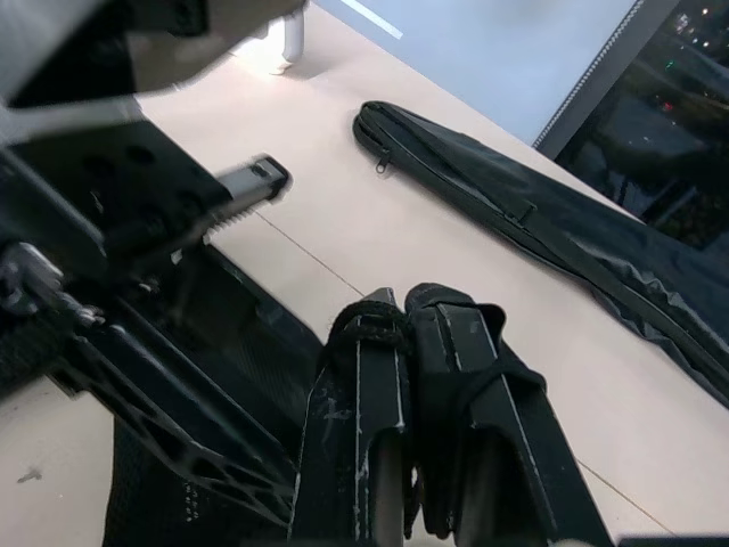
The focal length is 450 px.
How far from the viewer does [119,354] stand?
92 mm

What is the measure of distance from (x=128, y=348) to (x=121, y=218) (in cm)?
2.8

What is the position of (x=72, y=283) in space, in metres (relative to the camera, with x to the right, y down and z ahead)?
(-0.059, 0.002, 0.092)

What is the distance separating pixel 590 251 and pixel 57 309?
0.44 m

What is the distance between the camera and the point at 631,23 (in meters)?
0.68

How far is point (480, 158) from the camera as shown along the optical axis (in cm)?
45.3

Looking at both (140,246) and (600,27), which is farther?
(600,27)

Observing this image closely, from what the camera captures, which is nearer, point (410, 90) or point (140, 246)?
point (140, 246)

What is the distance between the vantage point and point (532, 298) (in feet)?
1.34

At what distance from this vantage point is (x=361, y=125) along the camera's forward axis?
44.0cm

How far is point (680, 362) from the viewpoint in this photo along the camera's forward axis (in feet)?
1.38

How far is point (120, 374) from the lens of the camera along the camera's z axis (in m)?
0.09

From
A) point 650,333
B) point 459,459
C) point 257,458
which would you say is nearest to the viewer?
point 459,459

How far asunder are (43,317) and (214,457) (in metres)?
0.05

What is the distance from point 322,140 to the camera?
0.45 meters

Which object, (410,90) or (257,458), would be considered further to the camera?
(410,90)

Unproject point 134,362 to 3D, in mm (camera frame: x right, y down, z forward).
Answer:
(-46, 18, 92)

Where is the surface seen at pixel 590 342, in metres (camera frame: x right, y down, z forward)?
(0.207, 0.061, 0.399)

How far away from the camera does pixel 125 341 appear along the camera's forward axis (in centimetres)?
9.5

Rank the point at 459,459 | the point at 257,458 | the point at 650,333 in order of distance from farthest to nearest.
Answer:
the point at 650,333
the point at 257,458
the point at 459,459

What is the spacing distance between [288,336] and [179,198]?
4.5 centimetres

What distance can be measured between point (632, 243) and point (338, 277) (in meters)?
0.32

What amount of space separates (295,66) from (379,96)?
10.3 centimetres
